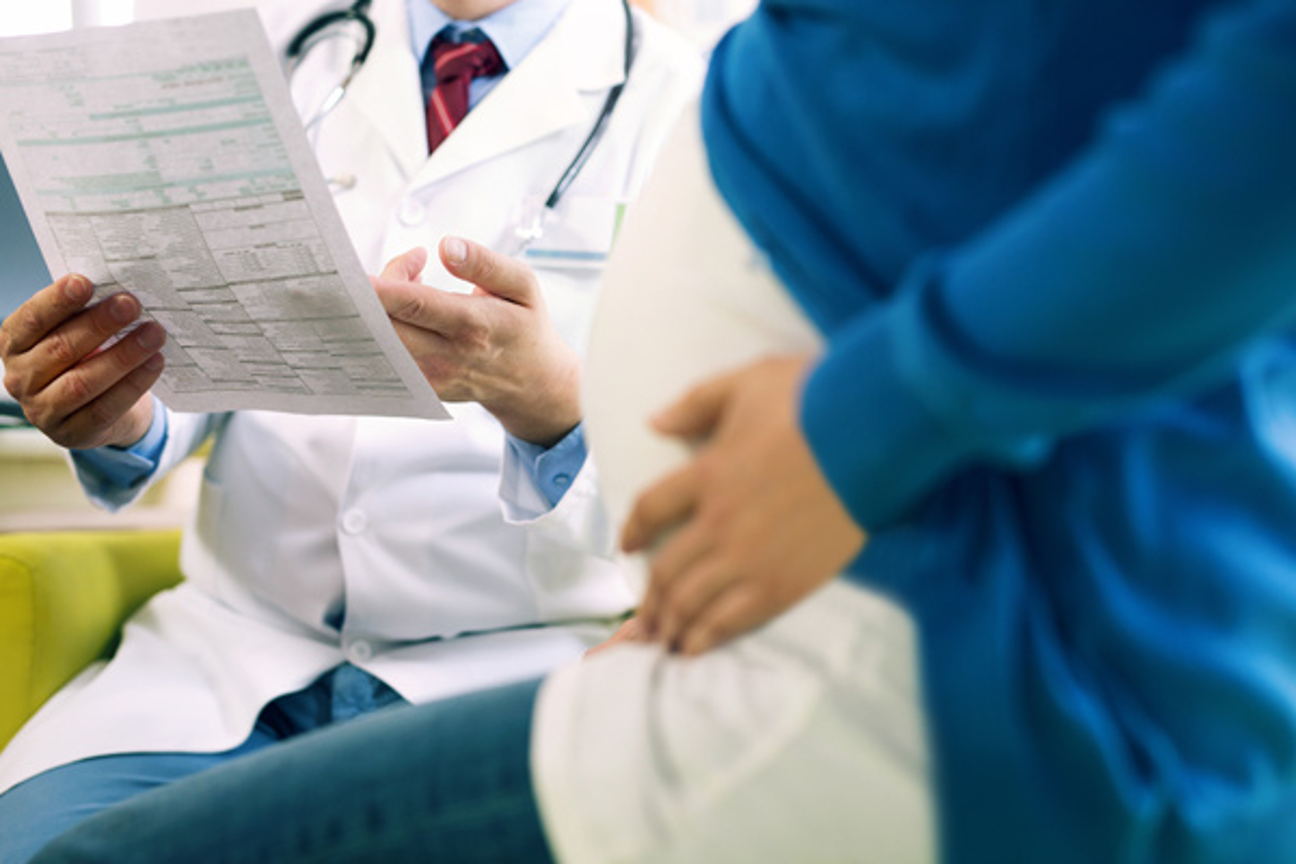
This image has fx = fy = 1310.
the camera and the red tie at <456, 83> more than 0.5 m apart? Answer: yes
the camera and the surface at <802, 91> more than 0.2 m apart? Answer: yes
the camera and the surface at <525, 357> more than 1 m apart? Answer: no
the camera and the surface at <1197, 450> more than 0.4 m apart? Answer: yes
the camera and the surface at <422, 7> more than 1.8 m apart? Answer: no
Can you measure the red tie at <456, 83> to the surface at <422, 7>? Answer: It comes to 0.08 m.
